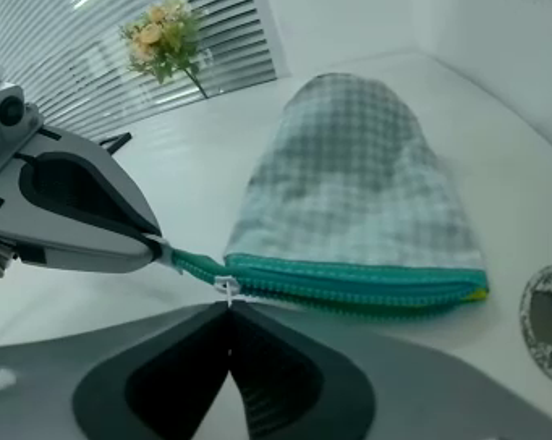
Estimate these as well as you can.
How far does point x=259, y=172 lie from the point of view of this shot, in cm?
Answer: 19.1 cm.
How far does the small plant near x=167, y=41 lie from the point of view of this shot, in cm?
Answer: 36.1 cm.
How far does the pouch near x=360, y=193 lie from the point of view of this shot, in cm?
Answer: 17.4 cm.
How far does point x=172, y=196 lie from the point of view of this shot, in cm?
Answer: 26.6 cm.
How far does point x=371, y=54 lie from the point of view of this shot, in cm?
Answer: 44.3 cm.
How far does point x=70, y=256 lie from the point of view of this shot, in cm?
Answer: 10.0 cm.
